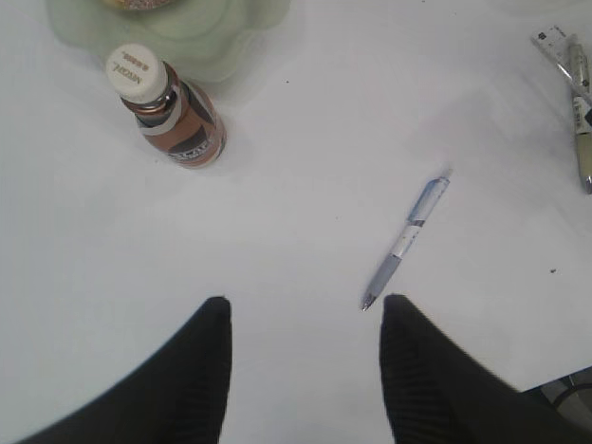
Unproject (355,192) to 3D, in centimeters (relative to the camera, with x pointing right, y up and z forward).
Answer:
(5.4, 2.7, 42.6)

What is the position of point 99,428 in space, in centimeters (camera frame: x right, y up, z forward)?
(-2.7, -2.9, 6.7)

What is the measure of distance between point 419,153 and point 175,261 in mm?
244

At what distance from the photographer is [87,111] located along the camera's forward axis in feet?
1.427

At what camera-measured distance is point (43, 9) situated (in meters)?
0.442

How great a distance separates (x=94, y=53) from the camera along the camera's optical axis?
0.439 meters

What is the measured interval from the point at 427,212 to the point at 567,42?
0.690 feet

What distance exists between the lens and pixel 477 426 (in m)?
0.067

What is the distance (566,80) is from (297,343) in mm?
345

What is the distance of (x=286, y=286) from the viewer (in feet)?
1.382

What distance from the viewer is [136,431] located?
66 mm

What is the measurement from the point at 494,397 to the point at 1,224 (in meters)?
0.463

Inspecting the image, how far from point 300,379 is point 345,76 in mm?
279

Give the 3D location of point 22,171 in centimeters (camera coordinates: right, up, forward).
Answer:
(-25.1, 4.7, 43.2)

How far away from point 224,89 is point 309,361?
26.0 cm

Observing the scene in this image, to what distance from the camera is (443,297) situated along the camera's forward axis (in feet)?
1.372

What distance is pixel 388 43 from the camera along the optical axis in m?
0.435

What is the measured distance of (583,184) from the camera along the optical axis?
422mm
